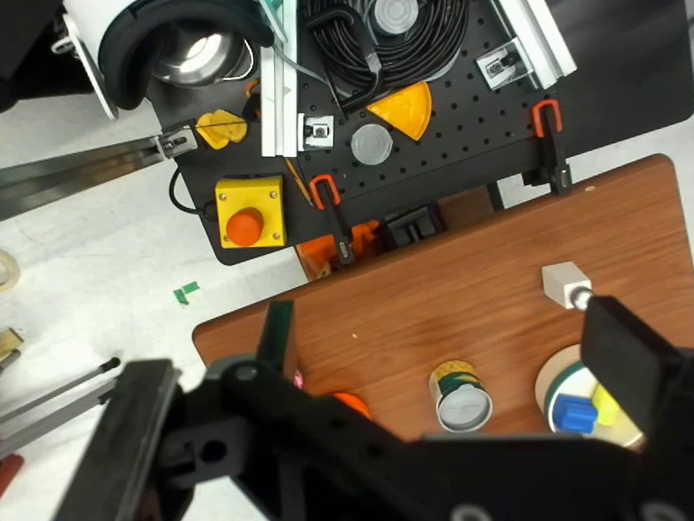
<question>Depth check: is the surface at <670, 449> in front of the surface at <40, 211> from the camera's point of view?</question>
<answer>Yes.</answer>
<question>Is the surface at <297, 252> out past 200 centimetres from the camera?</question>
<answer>No.</answer>
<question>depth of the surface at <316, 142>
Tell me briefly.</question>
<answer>60 centimetres from the camera.</answer>
